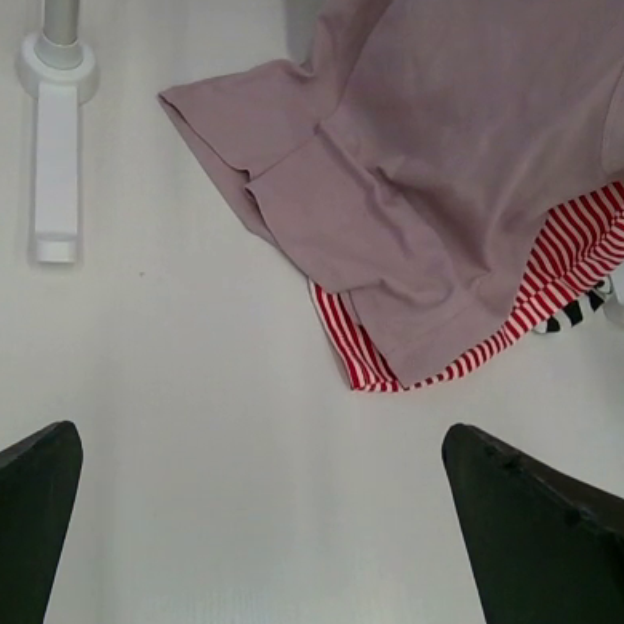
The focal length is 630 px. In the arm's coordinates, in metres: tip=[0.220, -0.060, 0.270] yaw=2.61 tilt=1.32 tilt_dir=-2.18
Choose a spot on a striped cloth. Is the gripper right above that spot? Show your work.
Striped cloth: at (591, 232)
Where the gripper would land: (145, 567)
Gap right in the picture ≈ 0.297 m
Gap up in the picture ≈ 0.240 m
Picture right, in the arm's axes = (cos(yaw), sin(yaw)) = (cos(2.61), sin(2.61)) = (-0.862, 0.507)
Picture up, in the arm's axes = (-sin(yaw), cos(yaw)) = (-0.507, -0.862)
Move = gap right × picture right + gap up × picture up = 0.297 × (-0.862, 0.507) + 0.240 × (-0.507, -0.862) = (-0.378, -0.056) m
New position = tip + move = (0.220, -0.060) + (-0.378, -0.056) = (-0.158, -0.116) m
Distance to move = √((-0.378)² + (-0.056)²) = 0.382 m
Lined up (within 0.02 m)? 0.382 ≥ 0.02, so no
